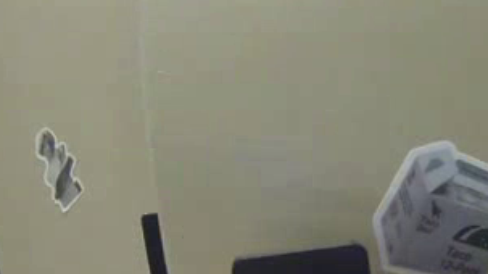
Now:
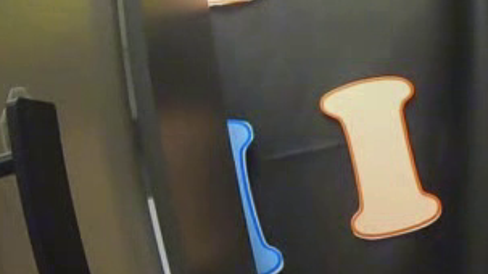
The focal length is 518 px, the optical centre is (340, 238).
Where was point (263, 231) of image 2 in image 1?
out of view
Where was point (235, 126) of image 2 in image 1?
out of view
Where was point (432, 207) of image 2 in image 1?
out of view
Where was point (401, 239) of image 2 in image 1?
out of view
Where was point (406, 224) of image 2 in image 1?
out of view
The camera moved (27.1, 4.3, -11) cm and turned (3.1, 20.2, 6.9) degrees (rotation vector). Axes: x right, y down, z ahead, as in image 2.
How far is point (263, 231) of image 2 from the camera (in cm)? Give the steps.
Match in image 1: out of view, so can't triangulate
Depth by eye ≈ 91.3 cm
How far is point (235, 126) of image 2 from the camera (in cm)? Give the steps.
Match in image 1: out of view, so can't triangulate
Depth by eye ≈ 88.3 cm
